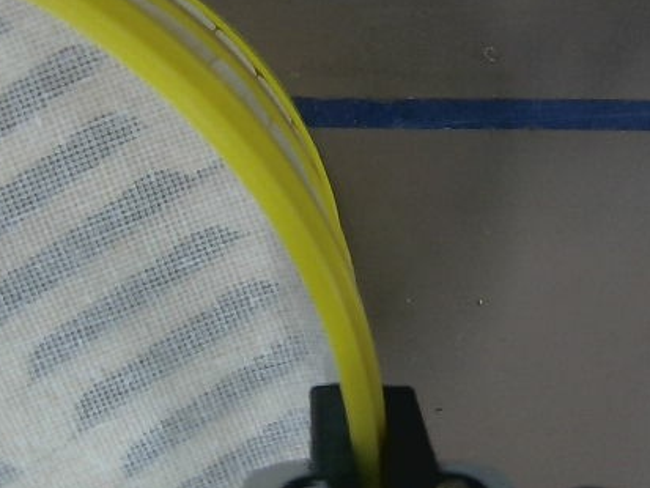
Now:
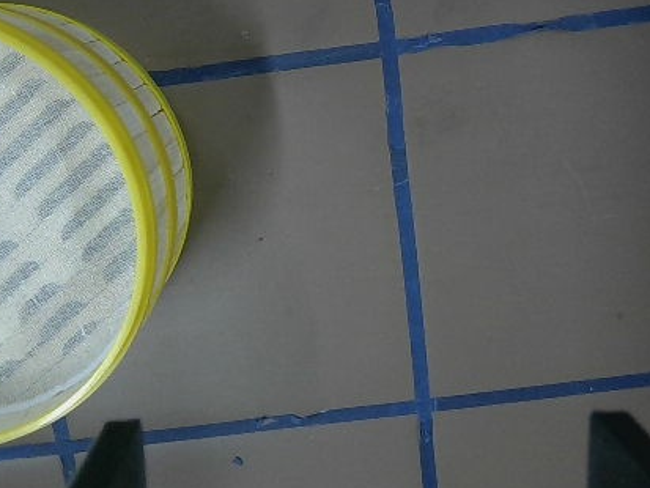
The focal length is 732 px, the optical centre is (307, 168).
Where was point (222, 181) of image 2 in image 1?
[392, 308]
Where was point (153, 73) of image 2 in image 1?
[302, 101]
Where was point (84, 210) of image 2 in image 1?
[184, 419]
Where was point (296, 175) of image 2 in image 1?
[524, 313]
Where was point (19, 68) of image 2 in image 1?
[84, 85]
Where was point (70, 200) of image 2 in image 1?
[158, 394]
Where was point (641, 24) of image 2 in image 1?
out of view
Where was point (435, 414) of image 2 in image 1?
out of view
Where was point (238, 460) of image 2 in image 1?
out of view
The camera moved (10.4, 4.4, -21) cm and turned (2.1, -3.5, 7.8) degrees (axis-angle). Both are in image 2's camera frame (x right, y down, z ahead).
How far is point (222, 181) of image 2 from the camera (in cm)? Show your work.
Same point in image 1: (392, 308)
Lens distortion: small
Without the rotation = (392, 308) rotated by (-2.1, 3.5, -7.8) degrees = (459, 321)
Shift in x = 459 - 222 = 237 px
Pixels from centre = 459 - 307 = 152 px
Depth = (focal length · move right - pixels from centre · move ahead) / shift = (732 · 10.4 - 152 · (-21)) / 237 = (7612.8 - (-3192)) / 237 = 10804.8 / 237 = 45.6 cm
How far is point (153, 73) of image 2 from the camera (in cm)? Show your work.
Same point in image 1: (302, 101)
Lens distortion: small
Without the rotation = (302, 101) rotated by (-2.1, 3.5, -7.8) degrees = (339, 126)
Shift in x = 339 - 153 = 186 px
Pixels from centre = 339 - 307 = 32 px
Depth = (focal length · move right - pixels from centre · move ahead) / shift = (732 · 10.4 - 32 · (-21)) / 186 = (7612.8 - (-672)) / 186 = 8284.8 / 186 = 44.5 cm
